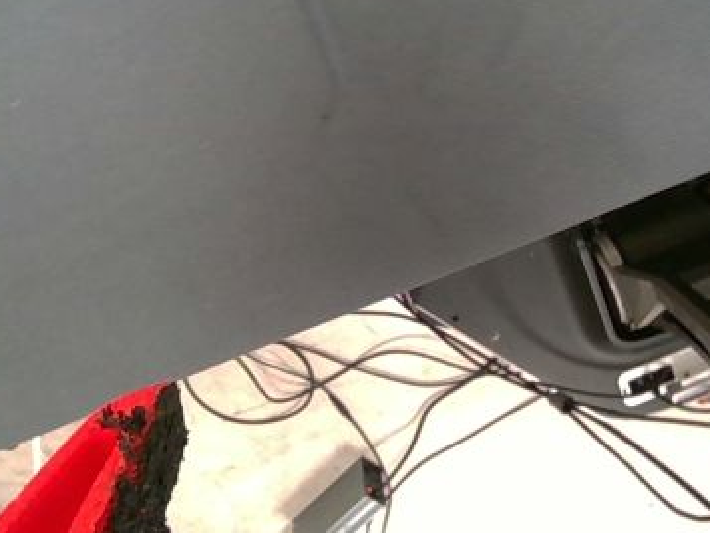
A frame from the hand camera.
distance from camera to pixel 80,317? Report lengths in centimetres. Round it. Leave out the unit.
26

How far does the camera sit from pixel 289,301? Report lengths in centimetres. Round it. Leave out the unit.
26

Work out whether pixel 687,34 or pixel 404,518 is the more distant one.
pixel 404,518

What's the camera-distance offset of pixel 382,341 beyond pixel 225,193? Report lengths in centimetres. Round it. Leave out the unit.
119

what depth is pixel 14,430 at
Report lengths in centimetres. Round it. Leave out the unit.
27

